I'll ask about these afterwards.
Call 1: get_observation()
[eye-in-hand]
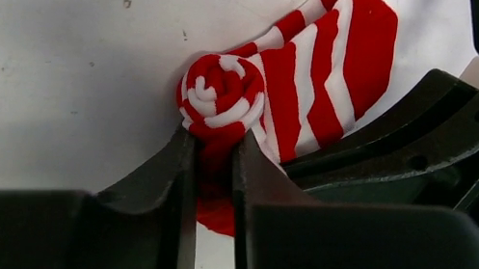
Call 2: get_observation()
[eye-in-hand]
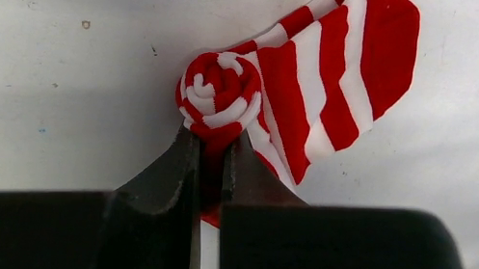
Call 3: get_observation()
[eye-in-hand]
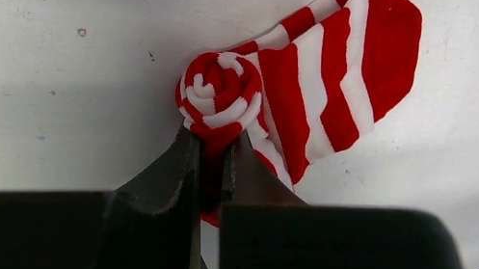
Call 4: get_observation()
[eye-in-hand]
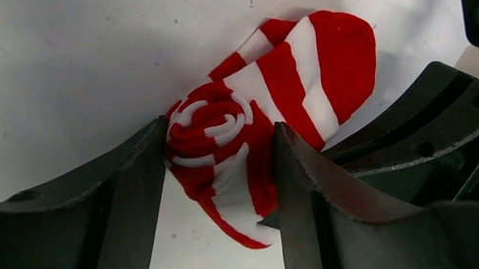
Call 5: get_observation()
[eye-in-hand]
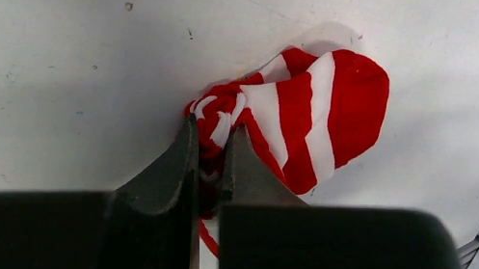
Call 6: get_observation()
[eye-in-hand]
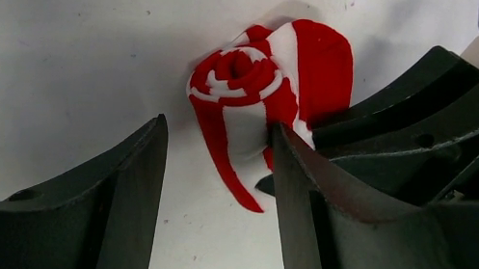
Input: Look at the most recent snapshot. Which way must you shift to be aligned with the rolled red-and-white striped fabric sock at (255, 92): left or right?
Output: right
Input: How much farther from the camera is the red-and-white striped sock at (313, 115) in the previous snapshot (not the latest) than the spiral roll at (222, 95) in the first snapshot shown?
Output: 4.5 cm
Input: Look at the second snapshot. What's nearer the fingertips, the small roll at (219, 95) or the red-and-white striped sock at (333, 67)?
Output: the small roll
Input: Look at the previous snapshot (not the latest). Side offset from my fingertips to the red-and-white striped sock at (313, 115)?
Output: 4.2 cm to the right
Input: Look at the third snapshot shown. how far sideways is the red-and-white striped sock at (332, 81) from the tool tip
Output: 5.1 cm to the right
